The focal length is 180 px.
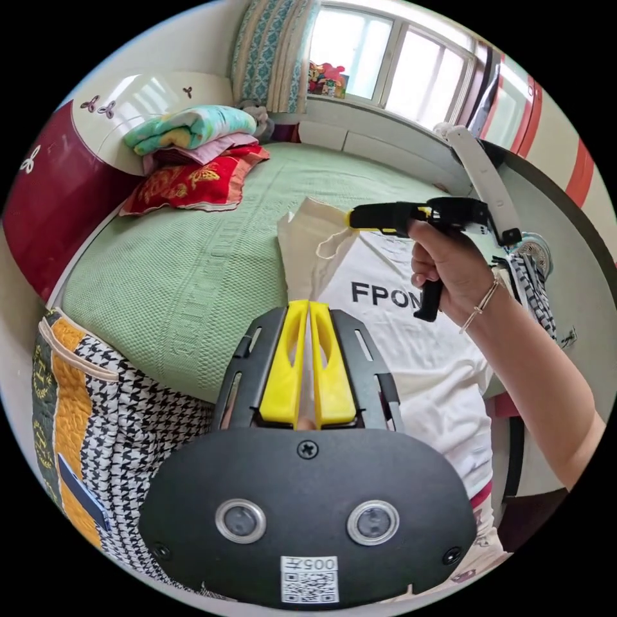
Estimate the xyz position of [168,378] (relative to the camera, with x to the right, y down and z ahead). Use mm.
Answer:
(-264, 121, 253)

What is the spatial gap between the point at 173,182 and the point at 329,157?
1.065 m

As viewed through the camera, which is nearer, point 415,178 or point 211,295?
point 211,295

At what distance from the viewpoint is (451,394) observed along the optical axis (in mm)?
285

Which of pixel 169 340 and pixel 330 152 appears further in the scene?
pixel 330 152

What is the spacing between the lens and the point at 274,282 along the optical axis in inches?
14.22

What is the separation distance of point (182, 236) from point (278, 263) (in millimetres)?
285

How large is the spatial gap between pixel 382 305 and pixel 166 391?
537 mm

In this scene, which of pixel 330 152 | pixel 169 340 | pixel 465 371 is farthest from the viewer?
pixel 330 152

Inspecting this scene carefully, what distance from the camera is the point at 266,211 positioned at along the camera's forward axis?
48.7 centimetres

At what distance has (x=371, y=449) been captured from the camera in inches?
1.85

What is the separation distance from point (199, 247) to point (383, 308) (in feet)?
1.502

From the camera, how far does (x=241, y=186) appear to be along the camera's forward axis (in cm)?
53.4

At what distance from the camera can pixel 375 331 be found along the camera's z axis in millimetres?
348

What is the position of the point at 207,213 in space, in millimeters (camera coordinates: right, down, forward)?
(-325, -308, 455)

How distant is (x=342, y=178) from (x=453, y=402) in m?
0.985

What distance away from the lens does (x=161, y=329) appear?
0.262 m

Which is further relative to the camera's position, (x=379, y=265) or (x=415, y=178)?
(x=415, y=178)

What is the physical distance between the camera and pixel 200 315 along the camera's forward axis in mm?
297

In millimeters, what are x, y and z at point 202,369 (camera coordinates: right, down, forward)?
(-188, 97, 264)

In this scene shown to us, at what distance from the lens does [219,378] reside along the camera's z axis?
0.269 metres

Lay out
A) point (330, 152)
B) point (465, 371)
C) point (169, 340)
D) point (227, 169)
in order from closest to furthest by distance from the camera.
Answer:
1. point (169, 340)
2. point (465, 371)
3. point (227, 169)
4. point (330, 152)

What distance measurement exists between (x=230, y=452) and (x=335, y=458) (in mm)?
34
